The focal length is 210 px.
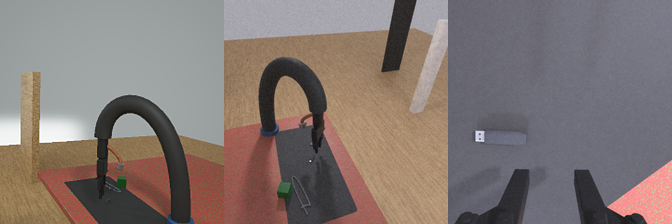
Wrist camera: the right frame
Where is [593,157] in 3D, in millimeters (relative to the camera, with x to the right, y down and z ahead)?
(26, 34, 163)

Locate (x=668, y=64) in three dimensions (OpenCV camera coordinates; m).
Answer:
(0.076, -0.034, 0.152)

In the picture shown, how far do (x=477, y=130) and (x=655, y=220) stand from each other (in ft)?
0.528

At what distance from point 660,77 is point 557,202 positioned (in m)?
0.122

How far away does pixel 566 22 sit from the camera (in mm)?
141

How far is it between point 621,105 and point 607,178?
5.9 centimetres

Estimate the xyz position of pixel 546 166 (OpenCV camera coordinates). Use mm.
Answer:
(-11, 42, 162)

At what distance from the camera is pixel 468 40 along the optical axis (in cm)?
13.9

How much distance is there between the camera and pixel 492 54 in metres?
0.142

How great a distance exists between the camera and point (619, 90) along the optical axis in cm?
15.4

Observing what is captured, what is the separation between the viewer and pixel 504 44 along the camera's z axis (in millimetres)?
141

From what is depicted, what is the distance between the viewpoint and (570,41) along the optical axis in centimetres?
14.4

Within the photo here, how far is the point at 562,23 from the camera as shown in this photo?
141mm

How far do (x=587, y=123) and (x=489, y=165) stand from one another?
0.080 m

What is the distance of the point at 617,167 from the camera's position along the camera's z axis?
16.6 centimetres

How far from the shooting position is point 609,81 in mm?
152

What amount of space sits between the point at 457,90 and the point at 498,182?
7.5 centimetres
